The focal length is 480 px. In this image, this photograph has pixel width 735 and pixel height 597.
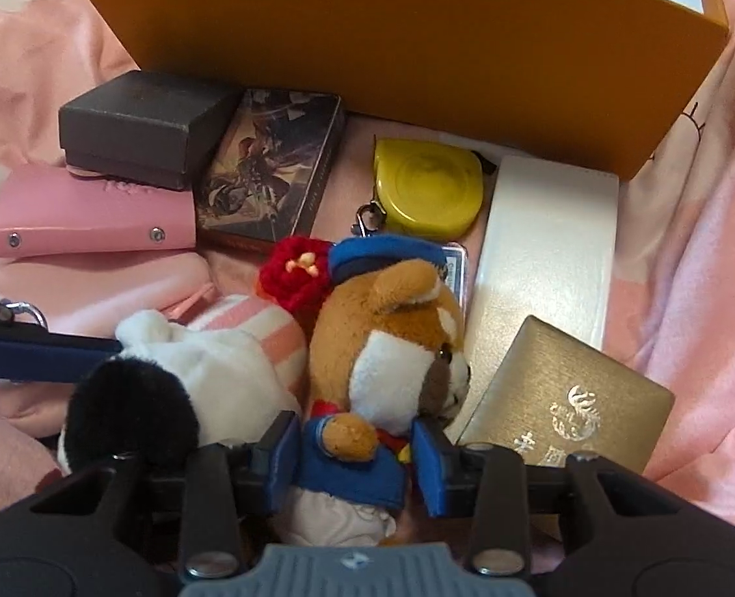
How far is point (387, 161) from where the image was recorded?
22.6 centimetres

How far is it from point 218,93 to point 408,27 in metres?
0.11

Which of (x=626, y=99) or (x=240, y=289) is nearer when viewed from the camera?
(x=626, y=99)

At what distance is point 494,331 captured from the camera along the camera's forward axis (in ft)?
0.64

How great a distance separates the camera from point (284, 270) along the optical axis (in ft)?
0.61

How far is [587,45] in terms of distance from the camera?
15.0 cm

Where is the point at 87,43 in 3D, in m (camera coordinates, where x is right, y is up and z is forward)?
(-0.190, 0.176, 0.260)

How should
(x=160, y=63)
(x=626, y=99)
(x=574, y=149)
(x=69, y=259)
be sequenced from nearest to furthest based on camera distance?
(x=626, y=99) → (x=69, y=259) → (x=574, y=149) → (x=160, y=63)

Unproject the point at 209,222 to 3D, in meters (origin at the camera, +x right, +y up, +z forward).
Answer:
(-0.075, 0.037, 0.222)

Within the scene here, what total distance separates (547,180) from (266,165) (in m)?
0.14

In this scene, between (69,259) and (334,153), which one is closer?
(69,259)

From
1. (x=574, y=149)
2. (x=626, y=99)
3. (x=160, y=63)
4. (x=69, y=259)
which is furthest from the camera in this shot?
(x=160, y=63)

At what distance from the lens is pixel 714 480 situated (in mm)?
139

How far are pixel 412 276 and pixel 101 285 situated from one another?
132 mm

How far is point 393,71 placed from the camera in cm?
20.4

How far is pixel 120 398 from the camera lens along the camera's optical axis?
10.3 centimetres

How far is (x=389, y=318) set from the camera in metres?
0.15

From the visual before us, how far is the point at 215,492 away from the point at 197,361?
0.06 metres

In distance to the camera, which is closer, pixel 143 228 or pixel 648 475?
pixel 648 475

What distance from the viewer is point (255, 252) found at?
228 millimetres

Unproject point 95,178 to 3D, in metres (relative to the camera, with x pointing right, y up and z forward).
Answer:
(-0.135, 0.060, 0.211)

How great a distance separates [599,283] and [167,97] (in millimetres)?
218

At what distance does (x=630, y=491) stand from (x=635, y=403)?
7.0cm
